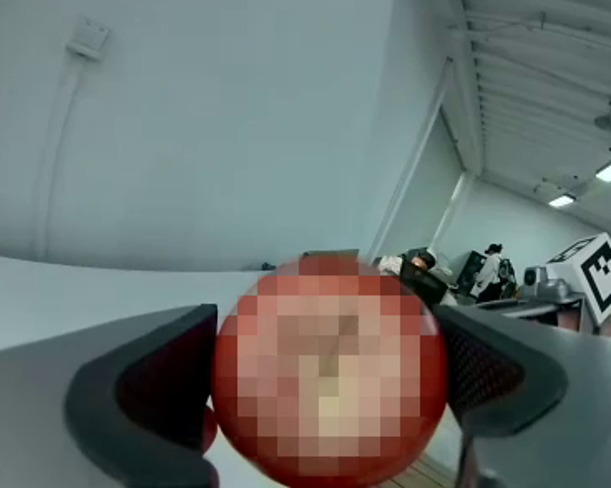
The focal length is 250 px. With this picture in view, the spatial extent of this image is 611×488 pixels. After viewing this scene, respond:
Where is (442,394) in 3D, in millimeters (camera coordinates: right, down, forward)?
(54, 64, 90)

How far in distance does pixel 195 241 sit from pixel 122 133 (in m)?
0.389

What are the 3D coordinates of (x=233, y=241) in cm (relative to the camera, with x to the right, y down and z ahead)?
(-25.7, -0.5, 88.8)

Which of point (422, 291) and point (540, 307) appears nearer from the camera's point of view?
point (540, 307)

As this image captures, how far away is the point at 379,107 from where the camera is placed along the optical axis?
43.99 inches

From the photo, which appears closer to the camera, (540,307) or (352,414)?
(352,414)

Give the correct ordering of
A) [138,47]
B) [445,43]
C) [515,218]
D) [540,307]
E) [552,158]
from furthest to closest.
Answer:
[515,218] > [552,158] > [445,43] > [138,47] > [540,307]

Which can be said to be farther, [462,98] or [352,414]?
[462,98]

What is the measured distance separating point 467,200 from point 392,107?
4.831 m

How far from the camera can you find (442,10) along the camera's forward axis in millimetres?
971

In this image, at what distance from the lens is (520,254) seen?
4.386 m

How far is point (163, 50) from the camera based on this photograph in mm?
416

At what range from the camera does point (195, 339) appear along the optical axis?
0.102m

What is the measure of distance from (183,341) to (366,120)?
123.6 cm

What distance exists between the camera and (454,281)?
203.92 inches

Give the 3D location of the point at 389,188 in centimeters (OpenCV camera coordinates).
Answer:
(59.7, -38.6, 168.4)

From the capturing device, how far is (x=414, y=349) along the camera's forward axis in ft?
0.315

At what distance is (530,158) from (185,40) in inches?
178.71

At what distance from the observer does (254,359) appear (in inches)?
3.79

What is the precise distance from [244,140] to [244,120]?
62 millimetres

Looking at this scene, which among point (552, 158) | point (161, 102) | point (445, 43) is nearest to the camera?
point (161, 102)

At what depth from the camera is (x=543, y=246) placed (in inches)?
161.47

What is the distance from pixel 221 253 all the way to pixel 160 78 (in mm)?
580
